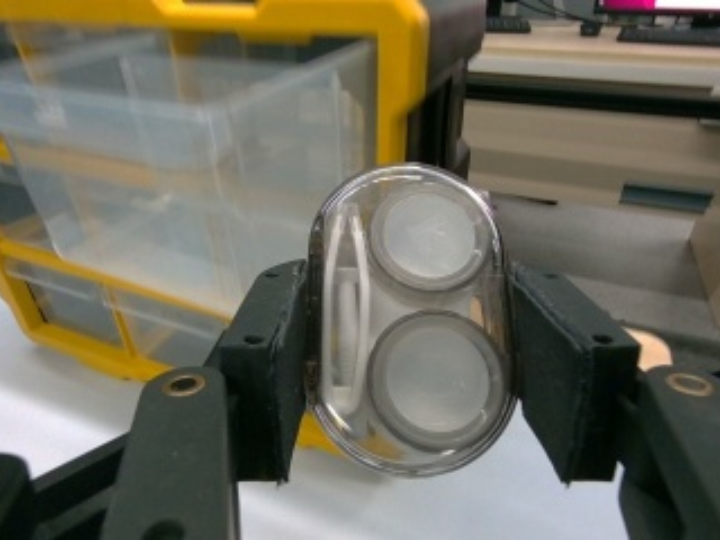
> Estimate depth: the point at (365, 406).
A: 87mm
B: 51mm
A
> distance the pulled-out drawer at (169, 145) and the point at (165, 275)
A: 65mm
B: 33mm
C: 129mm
C
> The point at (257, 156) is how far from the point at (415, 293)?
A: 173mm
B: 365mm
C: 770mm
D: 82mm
A
